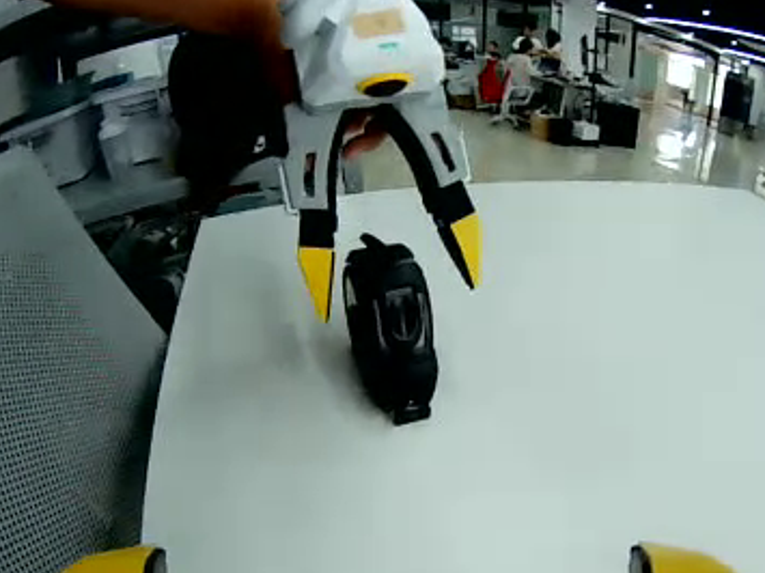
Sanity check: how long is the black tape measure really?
11.3 cm.

